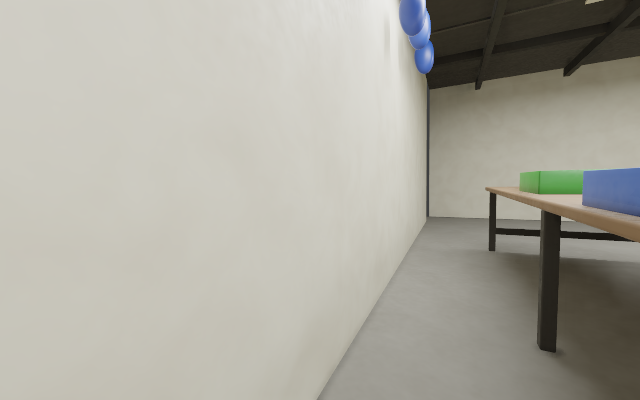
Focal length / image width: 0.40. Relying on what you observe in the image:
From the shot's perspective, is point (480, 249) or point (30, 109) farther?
point (480, 249)

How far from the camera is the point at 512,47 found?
4.258 m

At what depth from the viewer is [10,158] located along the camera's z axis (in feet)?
1.138

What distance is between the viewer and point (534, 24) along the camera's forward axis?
12.405ft

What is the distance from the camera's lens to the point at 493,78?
5.795 m

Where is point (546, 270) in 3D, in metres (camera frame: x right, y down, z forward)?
(1.187, 0.369, 1.404)

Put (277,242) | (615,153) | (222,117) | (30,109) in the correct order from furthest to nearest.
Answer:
(615,153) > (277,242) > (222,117) > (30,109)

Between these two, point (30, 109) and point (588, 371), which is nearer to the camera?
point (30, 109)

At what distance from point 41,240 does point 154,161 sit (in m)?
0.205

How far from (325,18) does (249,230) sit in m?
1.021

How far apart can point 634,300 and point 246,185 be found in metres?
2.938

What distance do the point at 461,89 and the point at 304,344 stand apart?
22.919 feet

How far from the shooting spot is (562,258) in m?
3.052

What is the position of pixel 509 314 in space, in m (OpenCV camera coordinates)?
(1.293, 0.781, 1.828)

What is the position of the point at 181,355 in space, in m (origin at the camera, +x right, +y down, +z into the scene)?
(-0.295, 0.331, 0.570)

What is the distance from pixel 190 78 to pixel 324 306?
1.023m

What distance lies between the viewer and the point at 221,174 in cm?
66.4

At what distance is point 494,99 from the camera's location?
19.738 ft

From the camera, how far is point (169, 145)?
542 mm

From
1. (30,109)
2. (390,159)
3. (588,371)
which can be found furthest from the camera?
(390,159)

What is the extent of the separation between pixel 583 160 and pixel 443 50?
3.807 metres

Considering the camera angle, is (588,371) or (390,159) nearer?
(588,371)

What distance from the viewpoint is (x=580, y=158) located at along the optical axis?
544.7 centimetres
